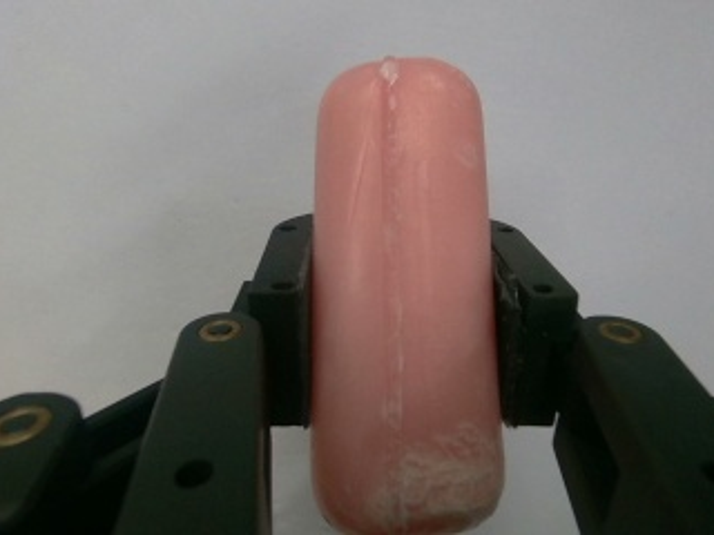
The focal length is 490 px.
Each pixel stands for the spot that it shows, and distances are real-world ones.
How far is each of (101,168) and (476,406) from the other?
5.90 inches

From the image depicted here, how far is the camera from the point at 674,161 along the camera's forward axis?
0.545 feet

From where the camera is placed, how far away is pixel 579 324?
0.08 metres

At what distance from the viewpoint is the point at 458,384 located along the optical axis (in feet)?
0.25

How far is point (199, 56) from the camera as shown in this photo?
0.18m

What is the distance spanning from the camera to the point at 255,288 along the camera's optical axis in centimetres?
8.0

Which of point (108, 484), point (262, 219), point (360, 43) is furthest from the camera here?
point (360, 43)

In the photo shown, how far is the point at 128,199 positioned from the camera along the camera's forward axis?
16.2cm

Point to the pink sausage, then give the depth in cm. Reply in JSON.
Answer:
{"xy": [402, 293], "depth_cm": 7.7}

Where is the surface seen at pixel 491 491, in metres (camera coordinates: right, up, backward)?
(0.021, -0.035, -0.074)

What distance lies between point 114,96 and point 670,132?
0.651 ft

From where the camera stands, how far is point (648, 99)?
17.3cm

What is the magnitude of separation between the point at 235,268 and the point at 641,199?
0.14 m

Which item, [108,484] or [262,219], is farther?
[262,219]

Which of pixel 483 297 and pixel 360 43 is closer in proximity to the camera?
pixel 483 297

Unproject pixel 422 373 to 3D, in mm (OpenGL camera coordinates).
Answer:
(10, -17, -75)

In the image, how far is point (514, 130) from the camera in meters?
0.17

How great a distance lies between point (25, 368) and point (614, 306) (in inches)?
7.16
